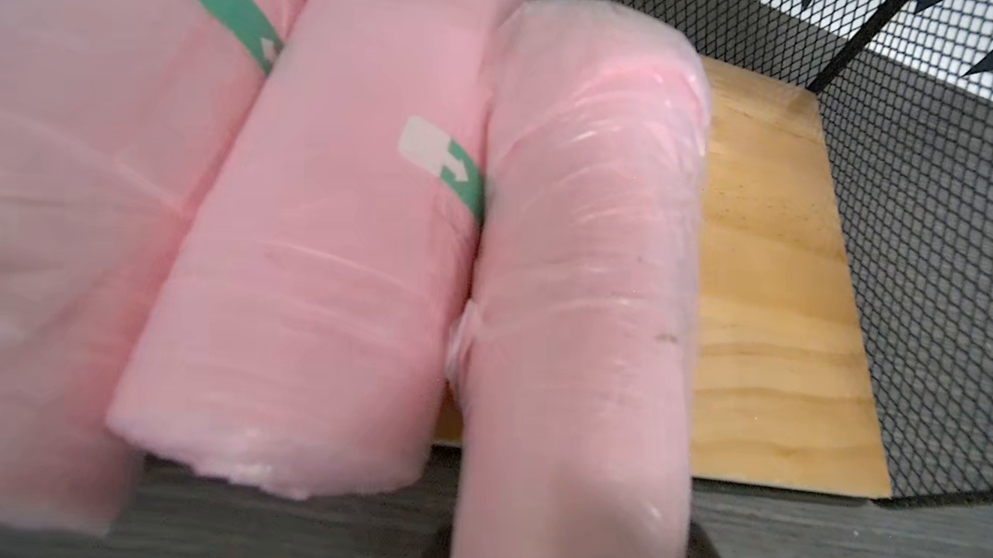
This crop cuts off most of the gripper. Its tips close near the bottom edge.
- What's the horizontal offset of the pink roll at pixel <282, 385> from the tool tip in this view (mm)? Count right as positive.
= -41
